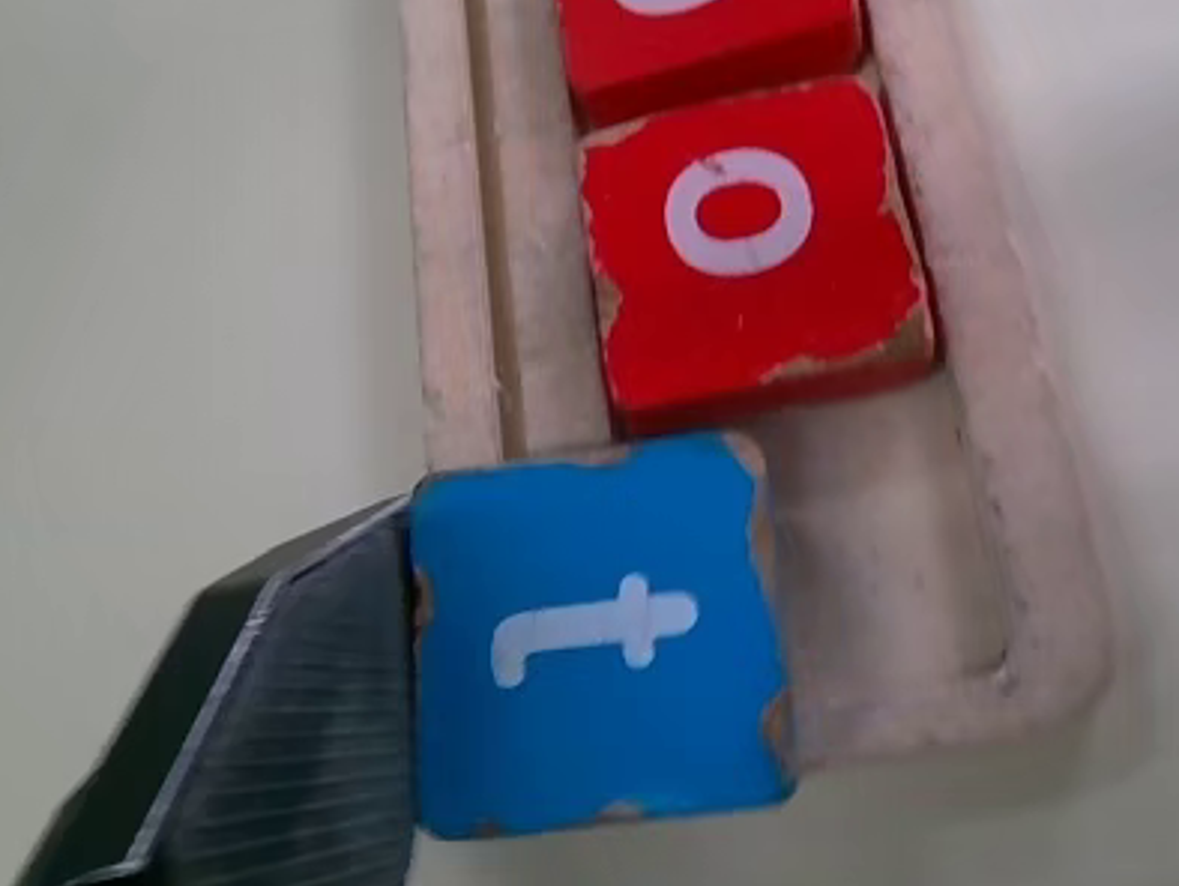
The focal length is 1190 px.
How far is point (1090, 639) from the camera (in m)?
0.101
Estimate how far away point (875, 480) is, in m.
0.109
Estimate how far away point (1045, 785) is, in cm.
10.1
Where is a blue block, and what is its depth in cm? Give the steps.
Position in the image: (602, 677)
Endpoints: (573, 461), (611, 818)
Apparent size = √((611 - 573)² + (818 - 461)²) = 359 px
True size ≈ 2.9 cm
Depth = focal length · true size / apparent size = 1190 · 2.9 / 359 = 9.6 cm
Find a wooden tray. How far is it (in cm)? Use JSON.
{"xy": [944, 603], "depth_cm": 10.3}
